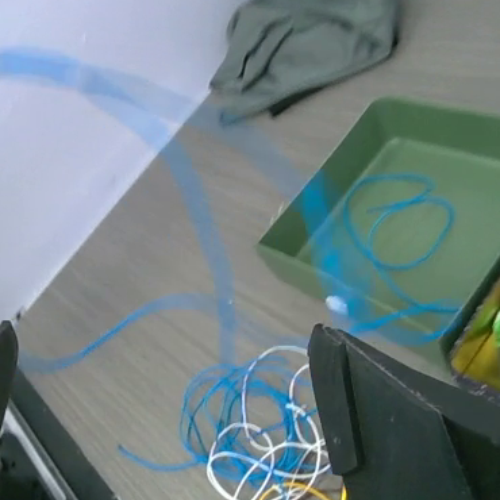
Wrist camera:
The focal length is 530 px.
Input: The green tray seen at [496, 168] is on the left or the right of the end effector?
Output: right
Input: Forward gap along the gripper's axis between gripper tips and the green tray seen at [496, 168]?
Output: 29.0cm
